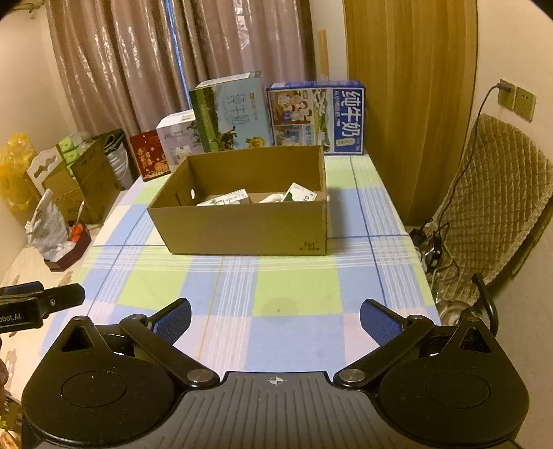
Where in the image can you see an open cardboard box? -> (x=241, y=225)
Is the surface at (x=342, y=327) farther from the camera than the surface at (x=288, y=194)? Answer yes or no. -> no
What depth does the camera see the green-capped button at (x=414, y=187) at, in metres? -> I can't find the green-capped button in this picture.
Where in the image do you see the tabletop, and how far from the camera (in metres)? -> (x=276, y=286), 0.453 meters
Does the surface at (x=262, y=179) appear deeper in the image than the surface at (x=378, y=294)? Answer yes or no. -> yes
